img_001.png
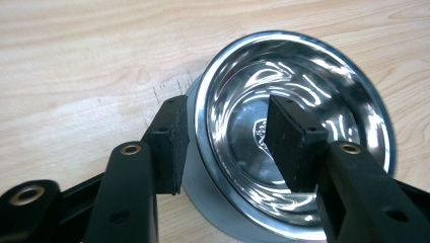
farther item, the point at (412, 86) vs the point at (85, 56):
point at (412, 86)
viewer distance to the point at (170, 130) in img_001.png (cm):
8.3
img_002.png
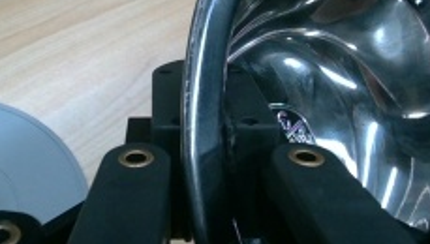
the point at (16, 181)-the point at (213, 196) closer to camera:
point at (213, 196)
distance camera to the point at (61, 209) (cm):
22.6
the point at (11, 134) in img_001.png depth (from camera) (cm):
15.7
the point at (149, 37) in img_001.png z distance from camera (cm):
20.2
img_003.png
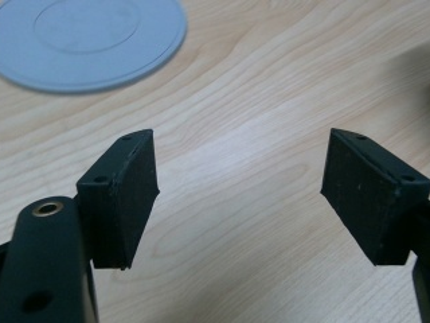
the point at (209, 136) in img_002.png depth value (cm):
8.1
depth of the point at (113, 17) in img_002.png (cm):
30.6
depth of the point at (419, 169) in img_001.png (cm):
20.7
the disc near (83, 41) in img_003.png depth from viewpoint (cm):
23.2
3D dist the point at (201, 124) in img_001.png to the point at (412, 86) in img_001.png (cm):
25.6
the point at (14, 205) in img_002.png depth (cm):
21.9
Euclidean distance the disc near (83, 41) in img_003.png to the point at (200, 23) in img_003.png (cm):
9.8
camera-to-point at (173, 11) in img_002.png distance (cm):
32.7
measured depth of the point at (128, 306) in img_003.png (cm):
13.7
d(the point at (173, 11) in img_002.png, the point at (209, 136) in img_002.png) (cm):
26.5
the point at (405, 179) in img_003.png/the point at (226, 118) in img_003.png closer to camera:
point at (405, 179) in img_003.png
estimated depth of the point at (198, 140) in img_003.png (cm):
18.9
